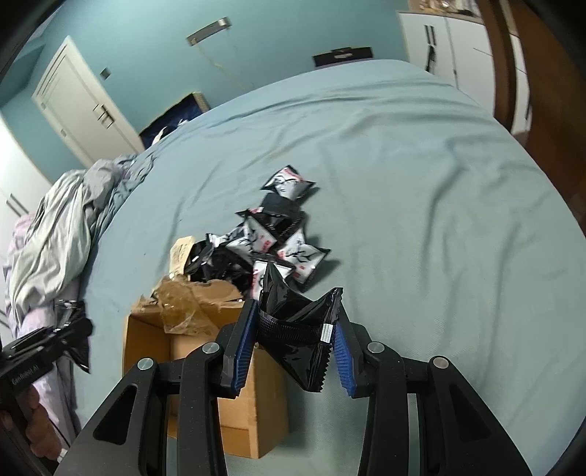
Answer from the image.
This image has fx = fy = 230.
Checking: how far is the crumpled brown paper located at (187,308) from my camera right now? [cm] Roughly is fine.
18 cm

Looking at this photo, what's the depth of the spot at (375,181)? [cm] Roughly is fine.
29 cm

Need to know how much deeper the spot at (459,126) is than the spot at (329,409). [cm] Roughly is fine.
12 cm

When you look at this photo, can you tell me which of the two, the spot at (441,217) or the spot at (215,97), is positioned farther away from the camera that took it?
The spot at (215,97)

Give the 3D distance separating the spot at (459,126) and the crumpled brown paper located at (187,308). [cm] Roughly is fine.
51 cm

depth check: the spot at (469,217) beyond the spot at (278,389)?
Yes

